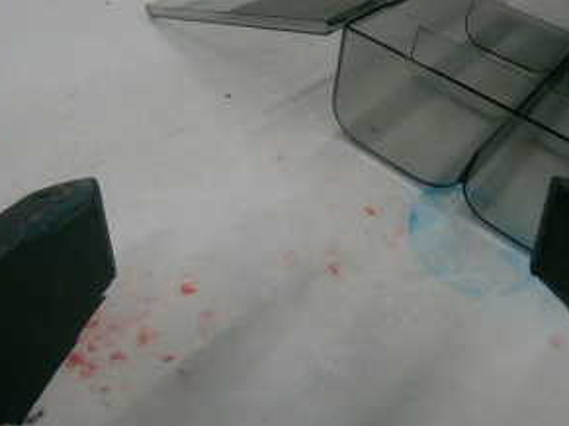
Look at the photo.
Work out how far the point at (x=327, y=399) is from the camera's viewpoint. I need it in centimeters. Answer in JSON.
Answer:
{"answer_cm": 11.1}
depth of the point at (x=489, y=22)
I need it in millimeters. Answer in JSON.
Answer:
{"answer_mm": 255}
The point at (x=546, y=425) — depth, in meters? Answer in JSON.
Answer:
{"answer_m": 0.111}
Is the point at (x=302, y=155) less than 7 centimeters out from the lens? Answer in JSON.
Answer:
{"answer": false}
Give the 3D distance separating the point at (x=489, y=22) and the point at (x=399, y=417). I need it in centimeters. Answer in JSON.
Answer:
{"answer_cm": 24.4}
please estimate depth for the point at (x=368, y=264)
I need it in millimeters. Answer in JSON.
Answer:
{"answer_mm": 139}
